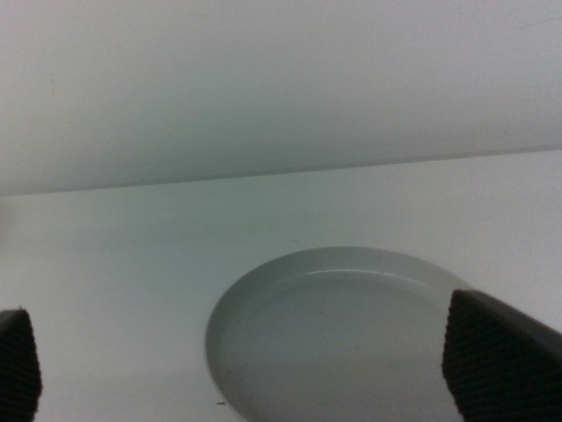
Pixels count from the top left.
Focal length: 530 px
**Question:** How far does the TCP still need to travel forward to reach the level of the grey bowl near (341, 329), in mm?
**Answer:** 215

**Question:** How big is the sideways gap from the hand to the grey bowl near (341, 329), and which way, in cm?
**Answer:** right: 7.5

